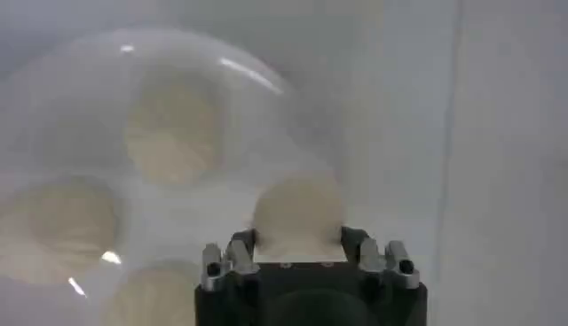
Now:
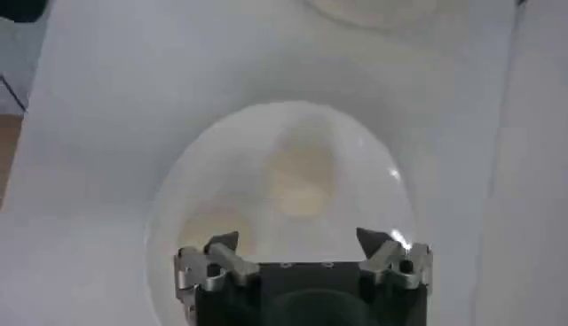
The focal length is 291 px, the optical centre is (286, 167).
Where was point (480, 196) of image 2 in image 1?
[430, 142]
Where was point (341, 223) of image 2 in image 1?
[238, 187]
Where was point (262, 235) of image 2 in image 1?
[127, 209]
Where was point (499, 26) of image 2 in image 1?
out of view
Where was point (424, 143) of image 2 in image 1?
[348, 79]
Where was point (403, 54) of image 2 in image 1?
out of view
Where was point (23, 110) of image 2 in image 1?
out of view
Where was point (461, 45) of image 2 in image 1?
out of view
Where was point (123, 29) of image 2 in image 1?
out of view
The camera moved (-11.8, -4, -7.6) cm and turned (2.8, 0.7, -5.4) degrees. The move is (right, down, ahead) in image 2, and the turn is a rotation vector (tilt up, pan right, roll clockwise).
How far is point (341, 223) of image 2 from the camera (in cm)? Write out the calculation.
Same point in image 1: (238, 187)
Lens distortion: small
With the camera's turn undone = (238, 187) rotated by (-2.8, -0.7, 5.4) degrees = (232, 197)
Parallax in x = 232 - 341 = -109 px
Pixels from centre = 232 - 286 = -54 px
Depth = (focal length * move right - pixels from centre * move ahead) / parallax = (291 * (-11.8) - (-54) * (-7.6)) / (-109) = (-3433.8 - 410.4) / (-109) = -3844.2 / (-109) = 35.3 cm
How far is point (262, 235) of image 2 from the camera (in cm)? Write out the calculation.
Same point in image 1: (127, 209)
Lens distortion: small
With the camera's turn undone = (127, 209) rotated by (-2.8, -0.7, 5.4) degrees = (117, 208)
Parallax in x = 117 - 262 = -145 px
Pixels from centre = 117 - 286 = -169 px
Depth = (focal length * move right - pixels from centre * move ahead) / parallax = (291 * (-11.8) - (-169) * (-7.6)) / (-145) = (-3433.8 - 1284.4) / (-145) = -4718.2 / (-145) = 32.5 cm
